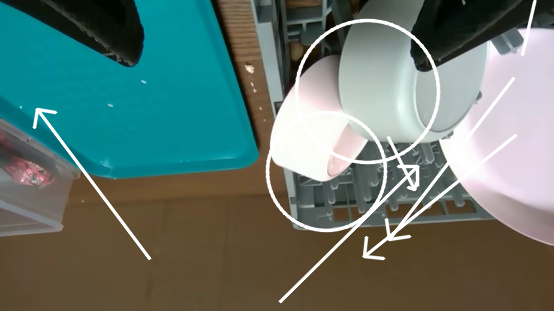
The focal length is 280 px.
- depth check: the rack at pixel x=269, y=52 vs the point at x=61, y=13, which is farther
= rack at pixel x=269, y=52
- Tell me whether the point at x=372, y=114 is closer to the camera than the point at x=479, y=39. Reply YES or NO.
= NO
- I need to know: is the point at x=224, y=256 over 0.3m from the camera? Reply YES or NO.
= YES
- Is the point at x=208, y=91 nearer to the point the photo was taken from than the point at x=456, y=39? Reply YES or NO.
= NO
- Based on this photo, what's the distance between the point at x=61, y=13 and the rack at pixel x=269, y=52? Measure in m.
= 0.121
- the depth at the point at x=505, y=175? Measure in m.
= 0.289
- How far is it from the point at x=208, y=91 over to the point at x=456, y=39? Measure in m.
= 0.299
